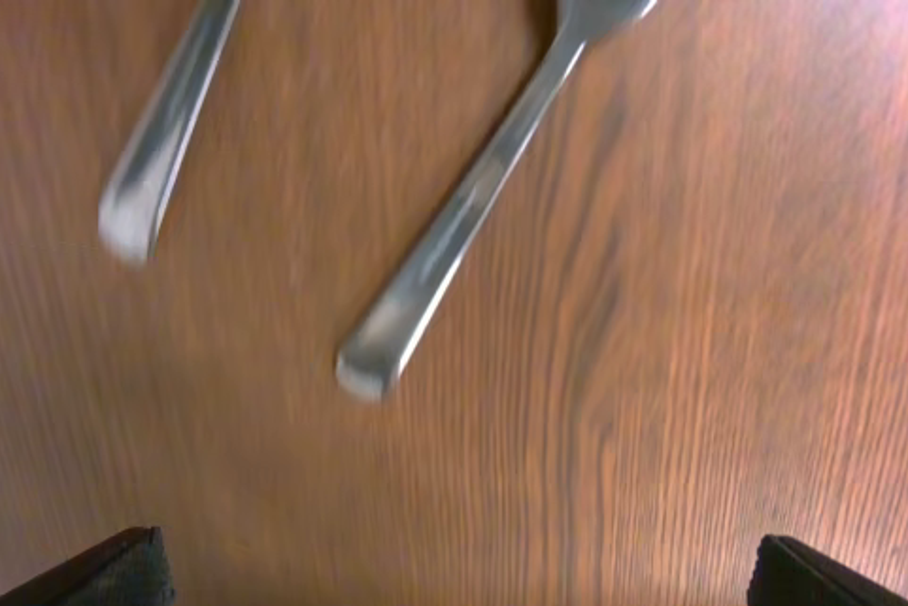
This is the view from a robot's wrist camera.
Compared with the spoon at (378, 348), does the slim utensil at (131, 204) have more room between it and the photo's top edge? no
If each object's y is its pixel distance from the top edge of the image, which is farther from zero, the slim utensil at (131, 204) or the spoon at (378, 348)? the spoon
Mirror the photo across its vertical centre line. From the slim utensil at (131, 204), which way is the spoon at (378, 348) now, right or left? left
Pushing the slim utensil at (131, 204) over toward the spoon at (378, 348): right or left, camera view? right
